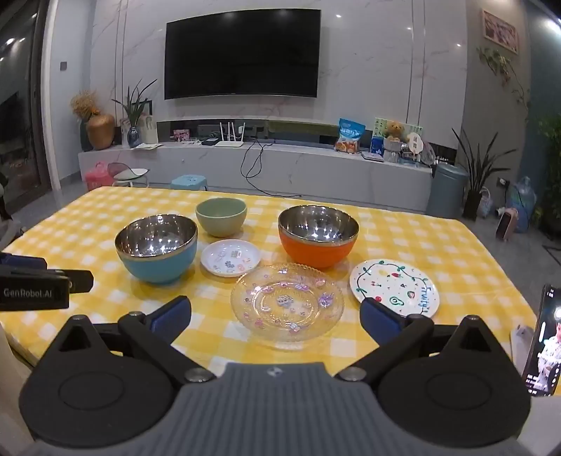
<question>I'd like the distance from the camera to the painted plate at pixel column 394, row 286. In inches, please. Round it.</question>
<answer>14 in</answer>
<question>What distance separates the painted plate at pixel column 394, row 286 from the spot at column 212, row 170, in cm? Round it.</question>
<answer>163 cm</answer>
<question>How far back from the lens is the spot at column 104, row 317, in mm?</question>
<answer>276 mm</answer>
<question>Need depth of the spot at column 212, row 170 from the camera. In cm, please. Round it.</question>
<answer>176 cm</answer>
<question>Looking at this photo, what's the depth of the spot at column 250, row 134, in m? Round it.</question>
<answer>1.81 m</answer>
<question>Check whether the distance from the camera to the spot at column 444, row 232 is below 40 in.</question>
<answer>yes</answer>
